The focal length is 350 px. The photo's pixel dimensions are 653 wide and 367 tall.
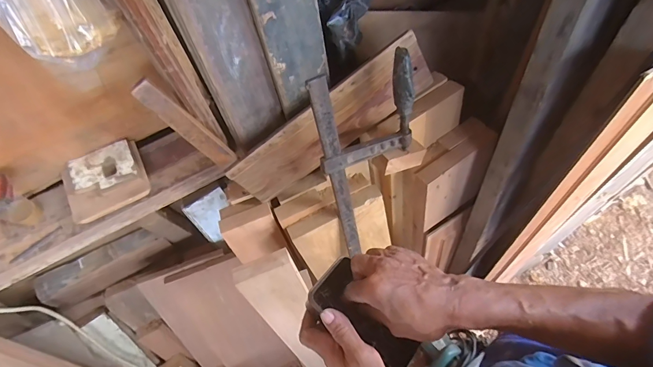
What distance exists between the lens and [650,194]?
1.513 metres

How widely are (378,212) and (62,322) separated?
32.24 inches

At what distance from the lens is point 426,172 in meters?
0.705

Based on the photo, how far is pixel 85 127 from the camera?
0.646m

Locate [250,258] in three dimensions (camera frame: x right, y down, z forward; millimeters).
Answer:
(-160, 158, 746)

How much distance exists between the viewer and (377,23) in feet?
2.255

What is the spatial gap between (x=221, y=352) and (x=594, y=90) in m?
1.152

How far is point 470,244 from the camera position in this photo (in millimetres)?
871

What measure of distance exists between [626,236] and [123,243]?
5.930 ft

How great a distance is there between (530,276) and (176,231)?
1.257 m

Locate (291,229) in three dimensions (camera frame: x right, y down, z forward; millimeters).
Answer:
(-69, 91, 704)

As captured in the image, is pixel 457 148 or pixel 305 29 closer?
pixel 305 29

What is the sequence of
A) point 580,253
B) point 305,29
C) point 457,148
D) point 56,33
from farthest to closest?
point 580,253
point 457,148
point 305,29
point 56,33

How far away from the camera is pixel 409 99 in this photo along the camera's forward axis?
0.555m

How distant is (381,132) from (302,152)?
152mm

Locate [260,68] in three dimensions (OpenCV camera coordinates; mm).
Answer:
(-108, -189, 585)

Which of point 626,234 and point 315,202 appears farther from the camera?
point 626,234

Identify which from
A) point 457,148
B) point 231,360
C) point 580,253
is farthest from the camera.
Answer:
point 580,253

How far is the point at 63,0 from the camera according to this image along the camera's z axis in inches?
13.51

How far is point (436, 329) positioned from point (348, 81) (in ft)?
1.338

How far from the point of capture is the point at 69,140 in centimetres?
65.6

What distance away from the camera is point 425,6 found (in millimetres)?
799

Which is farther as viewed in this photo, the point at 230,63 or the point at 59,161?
the point at 59,161
